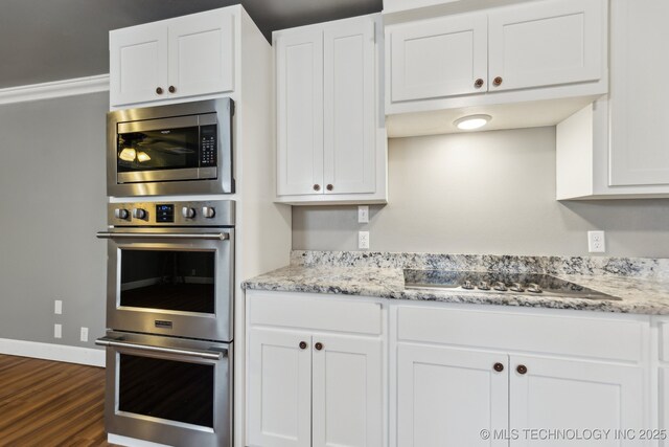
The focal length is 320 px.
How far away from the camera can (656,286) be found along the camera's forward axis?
1501 mm

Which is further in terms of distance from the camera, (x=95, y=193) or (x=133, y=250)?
(x=95, y=193)

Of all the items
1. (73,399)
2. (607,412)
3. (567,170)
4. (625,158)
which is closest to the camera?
(607,412)

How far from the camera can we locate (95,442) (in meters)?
1.74

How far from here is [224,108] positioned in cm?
154

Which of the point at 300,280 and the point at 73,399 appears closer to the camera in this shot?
the point at 300,280

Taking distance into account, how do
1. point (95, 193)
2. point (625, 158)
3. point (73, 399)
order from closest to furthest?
point (625, 158)
point (73, 399)
point (95, 193)

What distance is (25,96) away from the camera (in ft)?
9.23

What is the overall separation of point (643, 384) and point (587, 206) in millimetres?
958

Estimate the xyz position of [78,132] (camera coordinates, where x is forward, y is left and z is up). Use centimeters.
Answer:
(270, 216, 77)

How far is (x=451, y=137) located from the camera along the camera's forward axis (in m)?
1.97

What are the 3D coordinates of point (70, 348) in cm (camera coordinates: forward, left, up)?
(271, 224, -106)

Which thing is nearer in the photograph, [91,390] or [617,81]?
[617,81]

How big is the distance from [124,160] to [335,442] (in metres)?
1.77

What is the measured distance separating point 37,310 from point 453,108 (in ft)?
12.1

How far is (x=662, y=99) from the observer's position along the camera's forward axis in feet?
4.56

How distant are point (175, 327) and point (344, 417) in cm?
93

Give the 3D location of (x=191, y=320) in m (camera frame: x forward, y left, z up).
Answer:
(1.58, 0.71, -0.48)

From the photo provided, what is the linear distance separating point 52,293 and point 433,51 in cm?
347

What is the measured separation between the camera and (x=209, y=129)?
61.7 inches

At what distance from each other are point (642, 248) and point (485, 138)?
1.00 meters

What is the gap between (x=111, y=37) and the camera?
174 cm

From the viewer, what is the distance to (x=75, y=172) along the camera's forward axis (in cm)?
271
